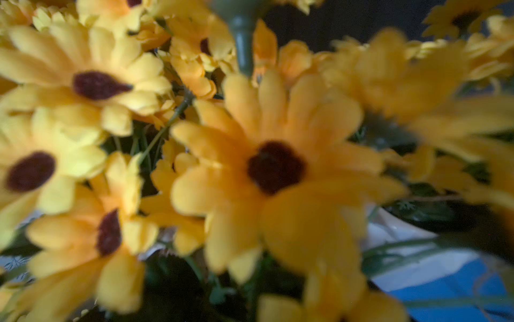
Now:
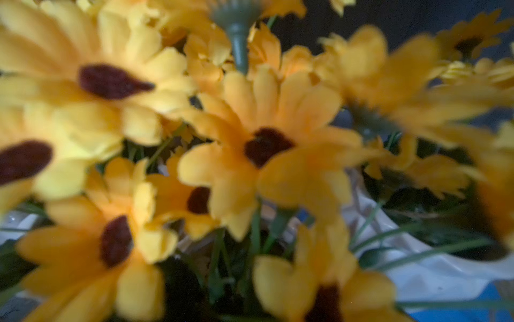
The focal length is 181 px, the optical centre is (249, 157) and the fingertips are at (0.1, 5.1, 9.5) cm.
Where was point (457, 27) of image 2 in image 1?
[451, 0]
